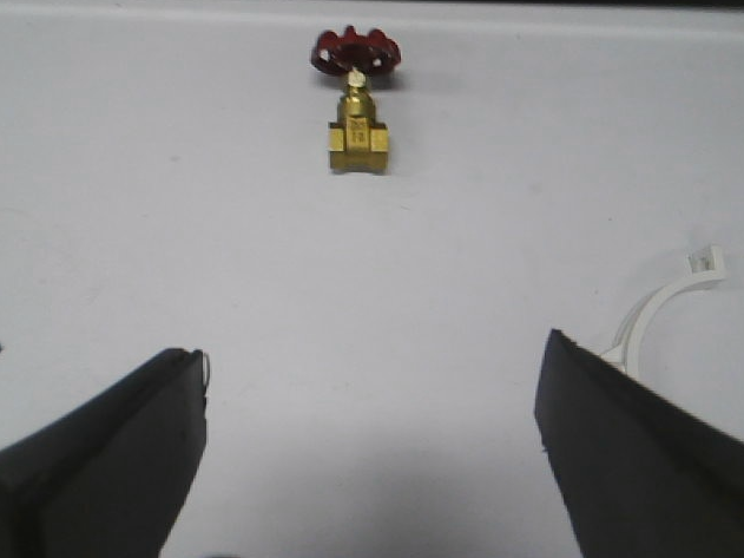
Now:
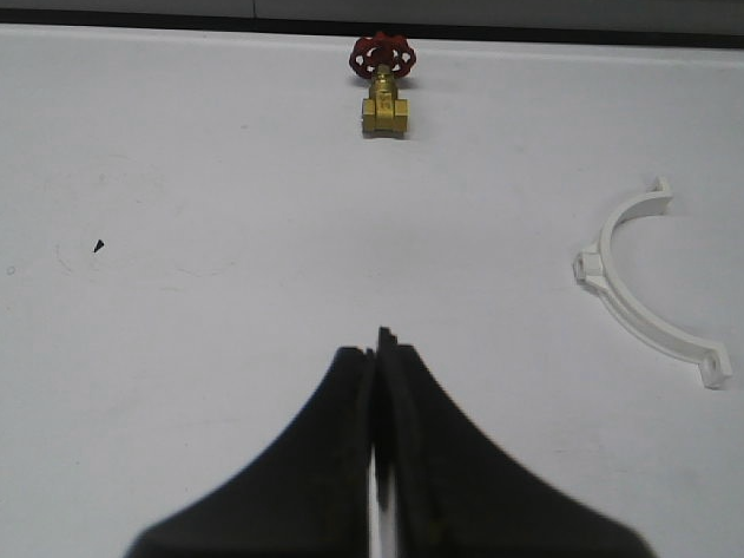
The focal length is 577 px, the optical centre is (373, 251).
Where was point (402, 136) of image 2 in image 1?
[382, 171]
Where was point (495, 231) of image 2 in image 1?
[495, 319]
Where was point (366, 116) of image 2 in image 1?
[333, 151]
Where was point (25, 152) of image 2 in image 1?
out of view
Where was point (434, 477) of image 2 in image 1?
on the gripper
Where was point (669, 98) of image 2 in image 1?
[735, 99]
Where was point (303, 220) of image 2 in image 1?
[250, 307]
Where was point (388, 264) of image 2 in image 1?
[357, 373]
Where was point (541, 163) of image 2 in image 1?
[560, 209]
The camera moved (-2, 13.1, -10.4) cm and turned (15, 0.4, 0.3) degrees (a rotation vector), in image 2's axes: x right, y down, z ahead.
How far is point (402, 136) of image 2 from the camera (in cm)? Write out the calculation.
Match in image 1: (382, 171)
Lens distortion: small
Without the rotation = (382, 171) rotated by (-15, -0.4, -0.3) degrees = (378, 323)
Disparity in y = 323 - 136 = 187 px
Pixels from centre = 323 - 251 = 72 px
Depth = (focal length · move down - pixels from centre · move ahead) / disparity = (577 · 13.1 - 72 · (-10.4)) / 187 = (7558.7 - (-748.8)) / 187 = 8307.5 / 187 = 44.4 cm
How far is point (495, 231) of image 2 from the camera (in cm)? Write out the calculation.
Match in image 1: (495, 319)
Lens distortion: small
Without the rotation = (495, 319) rotated by (-15, -0.4, -0.3) degrees = (500, 480)
Disparity in y = 480 - 231 = 249 px
Pixels from centre = 480 - 251 = 229 px
Depth = (focal length · move down - pixels from centre · move ahead) / disparity = (577 · 13.1 - 229 · (-10.4)) / 249 = (7558.7 - (-2381.6)) / 249 = 9940.3 / 249 = 39.9 cm
